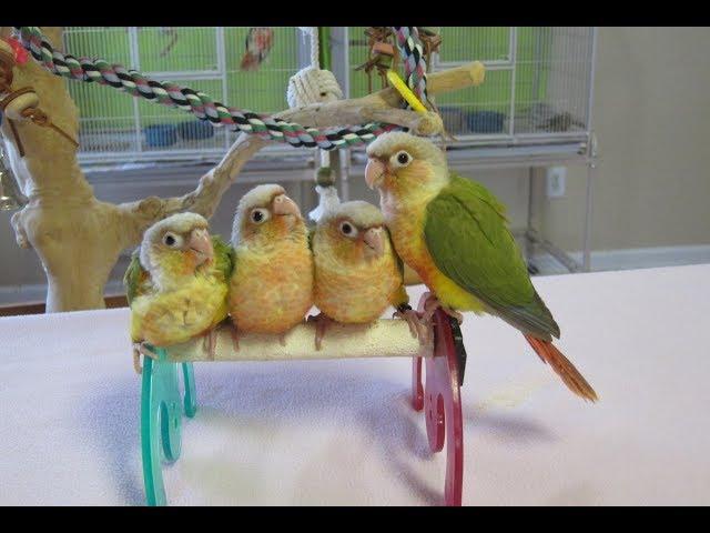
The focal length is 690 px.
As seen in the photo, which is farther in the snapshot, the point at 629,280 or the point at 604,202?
the point at 604,202

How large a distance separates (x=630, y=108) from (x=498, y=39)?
547 mm

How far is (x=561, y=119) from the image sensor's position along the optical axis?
1.67 meters

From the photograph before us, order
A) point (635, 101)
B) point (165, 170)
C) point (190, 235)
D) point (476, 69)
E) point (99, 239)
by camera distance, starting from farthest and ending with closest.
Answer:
point (635, 101) → point (165, 170) → point (99, 239) → point (476, 69) → point (190, 235)

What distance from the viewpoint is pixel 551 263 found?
1972 millimetres

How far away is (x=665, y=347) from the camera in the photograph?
2.87ft

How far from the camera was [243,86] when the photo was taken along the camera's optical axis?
154 centimetres

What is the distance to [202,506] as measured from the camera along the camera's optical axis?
60 centimetres

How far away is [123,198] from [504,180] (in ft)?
3.35

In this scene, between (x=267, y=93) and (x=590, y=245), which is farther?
(x=590, y=245)

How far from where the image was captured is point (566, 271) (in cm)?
190

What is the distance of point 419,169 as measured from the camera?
59 cm

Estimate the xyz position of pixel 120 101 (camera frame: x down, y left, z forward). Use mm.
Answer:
(-365, 519, 1534)

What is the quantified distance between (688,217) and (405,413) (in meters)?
1.65

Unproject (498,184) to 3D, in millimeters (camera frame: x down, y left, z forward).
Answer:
(-228, -402, 1938)

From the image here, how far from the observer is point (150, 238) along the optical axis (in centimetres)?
56

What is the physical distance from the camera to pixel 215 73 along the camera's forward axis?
58.8 inches

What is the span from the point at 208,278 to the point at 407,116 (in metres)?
0.25

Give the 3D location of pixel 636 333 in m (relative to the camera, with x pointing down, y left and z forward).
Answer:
(0.09, -0.37, 0.92)

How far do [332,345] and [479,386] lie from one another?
0.25 metres

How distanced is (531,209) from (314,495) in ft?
5.01

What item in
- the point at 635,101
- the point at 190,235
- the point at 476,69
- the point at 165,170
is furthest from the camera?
the point at 635,101

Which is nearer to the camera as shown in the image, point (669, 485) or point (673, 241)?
point (669, 485)
